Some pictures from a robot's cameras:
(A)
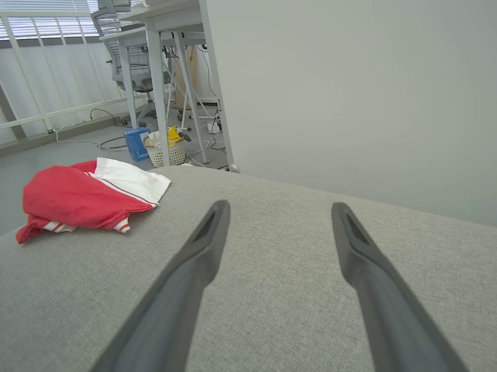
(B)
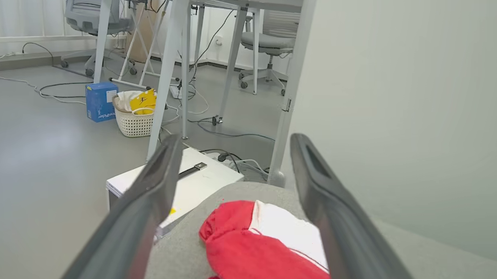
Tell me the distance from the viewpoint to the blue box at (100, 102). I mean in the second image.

1424 millimeters.

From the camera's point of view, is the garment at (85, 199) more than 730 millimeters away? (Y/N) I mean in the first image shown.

N.

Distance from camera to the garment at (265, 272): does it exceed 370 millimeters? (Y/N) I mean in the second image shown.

N.

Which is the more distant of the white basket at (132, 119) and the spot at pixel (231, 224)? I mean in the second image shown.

The white basket at (132, 119).

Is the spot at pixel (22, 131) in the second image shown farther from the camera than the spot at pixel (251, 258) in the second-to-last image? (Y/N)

Y.

